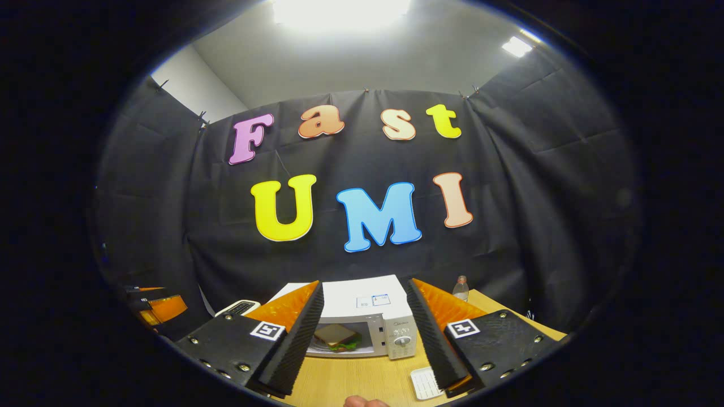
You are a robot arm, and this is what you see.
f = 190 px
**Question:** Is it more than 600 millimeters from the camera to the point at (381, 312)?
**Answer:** no

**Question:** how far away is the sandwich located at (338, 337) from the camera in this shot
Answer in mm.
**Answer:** 483

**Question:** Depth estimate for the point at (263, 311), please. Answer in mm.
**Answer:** 85

